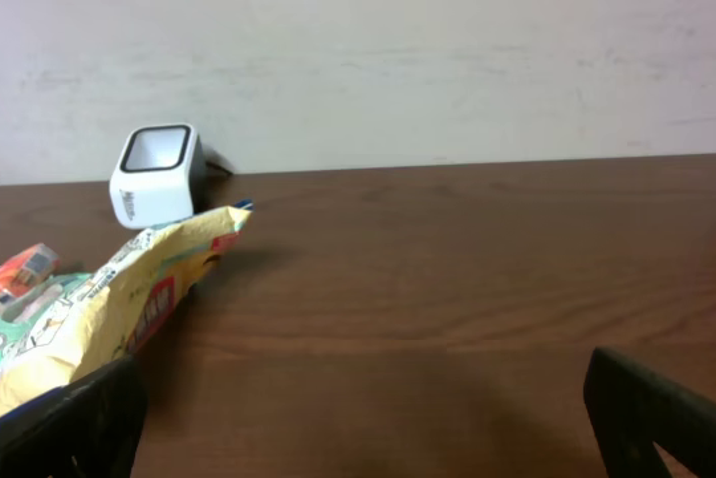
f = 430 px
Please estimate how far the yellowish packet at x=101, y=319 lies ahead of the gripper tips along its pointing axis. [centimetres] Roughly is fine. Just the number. 13
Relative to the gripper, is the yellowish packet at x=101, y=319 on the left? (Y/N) Y
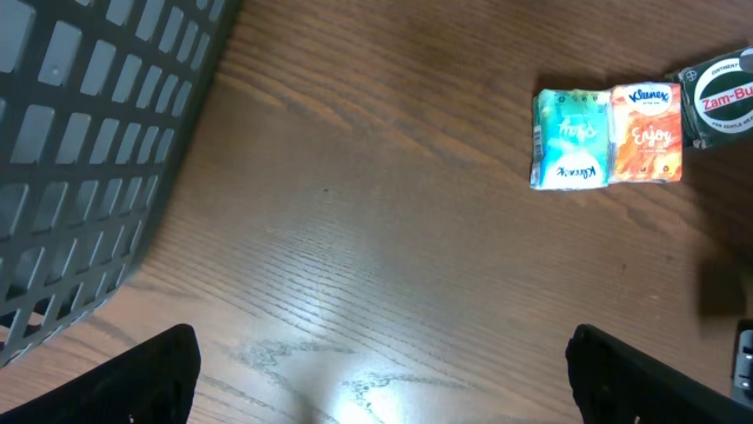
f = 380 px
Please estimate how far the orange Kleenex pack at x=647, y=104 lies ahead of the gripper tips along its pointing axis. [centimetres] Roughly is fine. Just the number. 22
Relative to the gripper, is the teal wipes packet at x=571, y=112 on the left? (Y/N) N
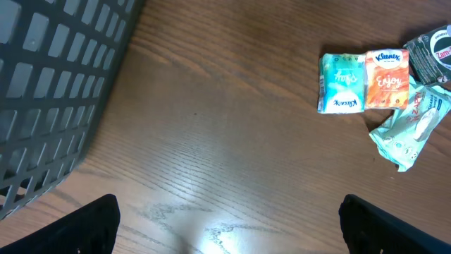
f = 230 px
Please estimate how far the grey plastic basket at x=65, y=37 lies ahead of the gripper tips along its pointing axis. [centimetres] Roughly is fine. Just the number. 13
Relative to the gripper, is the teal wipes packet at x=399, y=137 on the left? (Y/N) N
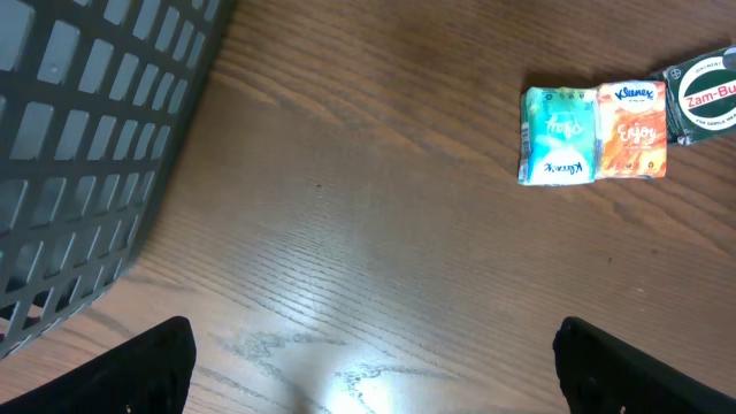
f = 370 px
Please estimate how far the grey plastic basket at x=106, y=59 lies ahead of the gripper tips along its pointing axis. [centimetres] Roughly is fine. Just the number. 13
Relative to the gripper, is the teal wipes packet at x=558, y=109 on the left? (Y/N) N
